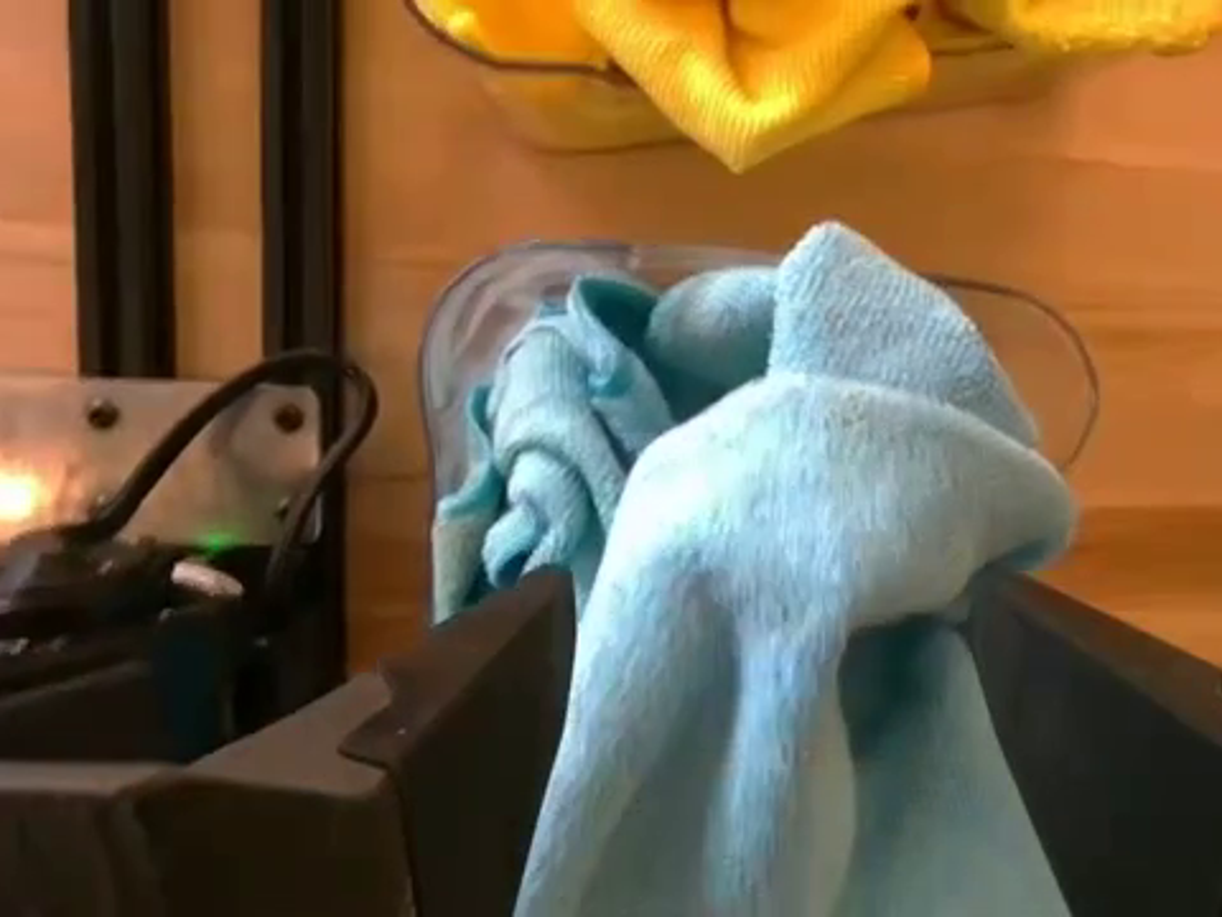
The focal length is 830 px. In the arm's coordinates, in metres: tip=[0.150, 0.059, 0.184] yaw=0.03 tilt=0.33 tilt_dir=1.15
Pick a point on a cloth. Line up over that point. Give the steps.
Cloth: pixel (823, 42)
Going straight down, the gripper lands at: (660, 488)
Gap right in the picture ≈ 0.035 m
Gap up in the picture ≈ 0.122 m
Picture right, in the arm's axes = (cos(yaw), sin(yaw)) = (cos(0.03), sin(0.03)) = (1.000, 0.030)
Picture up, in the arm's axes = (-sin(yaw), cos(yaw)) = (-0.030, 1.000)
Move = gap right * picture right + gap up * picture up = 0.035 * (1.000, 0.030) + 0.122 * (-0.030, 1.000) = (0.031, 0.123) m
Target = tip + move = (0.150, 0.059) + (0.031, 0.123) = (0.181, 0.182) m
Length of the move = sqrt(0.031^2 + 0.123^2) = 0.127 m
Lined up before the move (within 0.02 m)? 0.127 >= 0.02, so no
